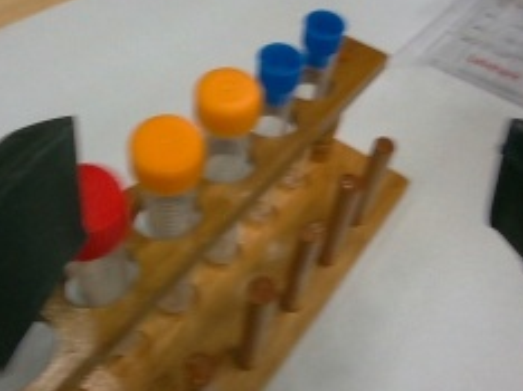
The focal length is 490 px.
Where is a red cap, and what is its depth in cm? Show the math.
Location: (103, 208)
Endpoints: (101, 256), (103, 171)
Apparent span = √((103 - 101)² + (256 - 171)²) = 85 px
Physical span ≈ 2.2 cm
Distance from the camera = focal length · physical span / apparent span = 490 · 2.2 / 85 = 12.7 cm
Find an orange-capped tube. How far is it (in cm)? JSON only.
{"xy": [229, 97], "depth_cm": 14.6}
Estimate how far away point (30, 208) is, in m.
0.07
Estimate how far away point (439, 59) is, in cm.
37.4
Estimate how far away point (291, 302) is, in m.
0.21
